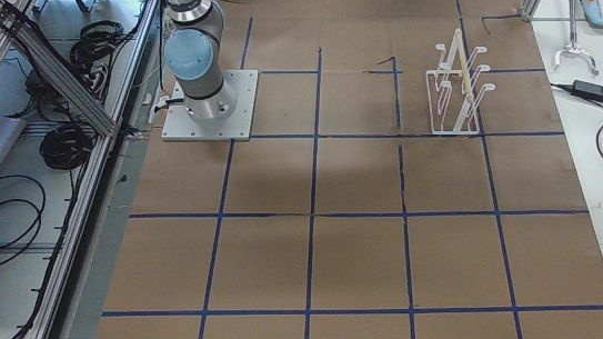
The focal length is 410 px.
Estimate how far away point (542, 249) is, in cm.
100.9
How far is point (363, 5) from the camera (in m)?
1.451
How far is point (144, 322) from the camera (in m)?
0.934
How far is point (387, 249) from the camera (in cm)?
101.5
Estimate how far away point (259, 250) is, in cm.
101.6
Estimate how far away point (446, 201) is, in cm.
107.6
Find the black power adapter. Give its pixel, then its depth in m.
(584, 87), 1.325 m
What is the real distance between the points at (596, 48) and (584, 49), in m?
0.052
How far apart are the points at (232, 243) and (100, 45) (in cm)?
180.7
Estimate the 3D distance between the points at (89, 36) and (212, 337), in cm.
209.2
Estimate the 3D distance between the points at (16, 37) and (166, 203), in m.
0.925
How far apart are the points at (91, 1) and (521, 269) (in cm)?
267.9
